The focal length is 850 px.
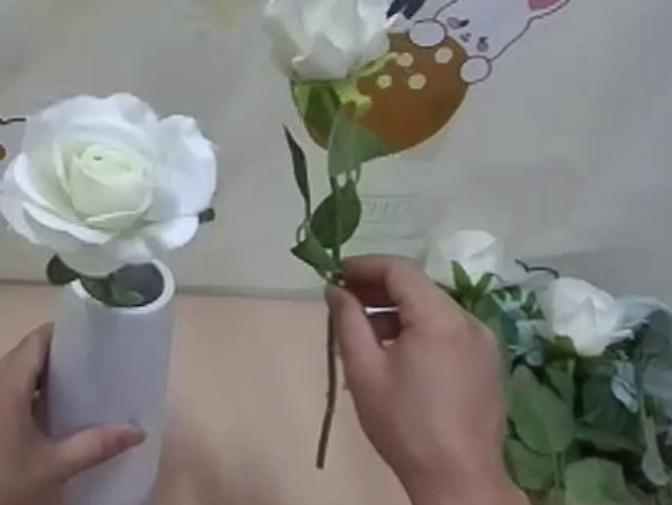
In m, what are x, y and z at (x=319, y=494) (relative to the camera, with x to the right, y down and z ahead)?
(-0.016, 0.185, 0.696)

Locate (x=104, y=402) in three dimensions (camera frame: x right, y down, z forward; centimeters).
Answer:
(-14.5, 9.7, 53.6)

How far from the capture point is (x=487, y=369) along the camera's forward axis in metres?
0.494

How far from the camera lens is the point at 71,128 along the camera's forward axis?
1.163ft

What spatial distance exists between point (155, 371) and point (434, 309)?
0.176 meters

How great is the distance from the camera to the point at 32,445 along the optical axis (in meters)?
0.499

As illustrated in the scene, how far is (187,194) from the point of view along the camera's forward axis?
1.228 feet

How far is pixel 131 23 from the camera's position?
0.617 m

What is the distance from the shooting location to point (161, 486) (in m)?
0.655

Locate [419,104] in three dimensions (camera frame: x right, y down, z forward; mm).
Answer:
(65, -122, 746)

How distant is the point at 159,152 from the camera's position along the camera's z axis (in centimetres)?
36.8

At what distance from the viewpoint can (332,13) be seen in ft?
1.446

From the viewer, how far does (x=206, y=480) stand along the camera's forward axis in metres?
0.675
